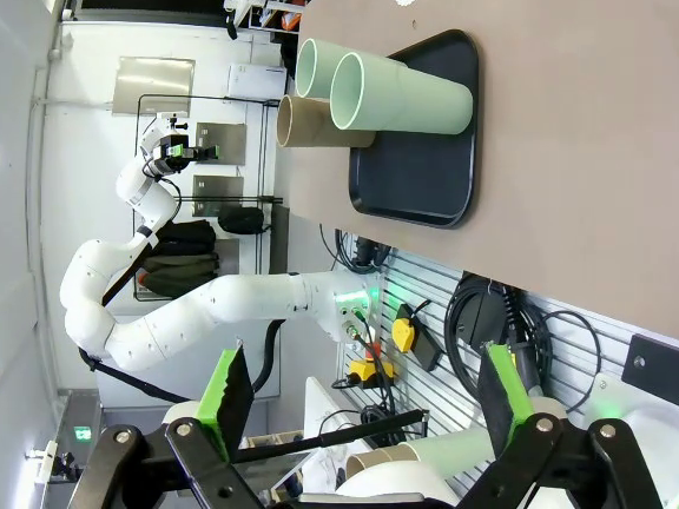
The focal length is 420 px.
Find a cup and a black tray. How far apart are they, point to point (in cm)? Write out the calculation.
Cup: at (376, 96), depth ≈ 42.4 cm
Black tray: at (413, 178), depth ≈ 61.6 cm
Offset in the image plane ≈ 8.8 cm
Depth offset = 61.6 - 42.4 = 19.2 cm
Distance = √(offset in the image plane² + depth offset²) = √(8.8² + 19.2²) = 21.1 cm
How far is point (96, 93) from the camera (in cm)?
339.1
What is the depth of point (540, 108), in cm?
40.0
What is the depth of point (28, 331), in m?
2.939
